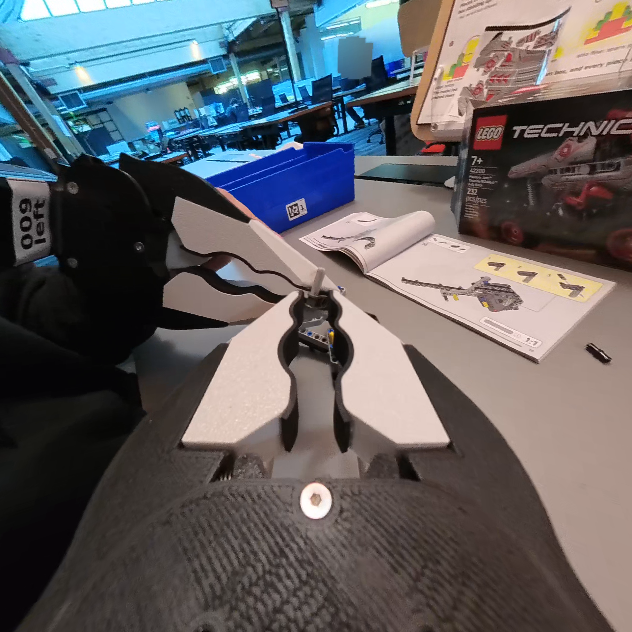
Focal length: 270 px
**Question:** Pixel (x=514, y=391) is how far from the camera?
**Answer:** 0.190 metres

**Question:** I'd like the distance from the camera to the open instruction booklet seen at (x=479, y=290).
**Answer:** 0.273 metres

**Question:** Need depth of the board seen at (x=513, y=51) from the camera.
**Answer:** 0.342 metres

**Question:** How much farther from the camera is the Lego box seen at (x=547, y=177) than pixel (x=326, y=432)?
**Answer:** 0.059 metres

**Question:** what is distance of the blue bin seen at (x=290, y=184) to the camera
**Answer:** 0.473 metres

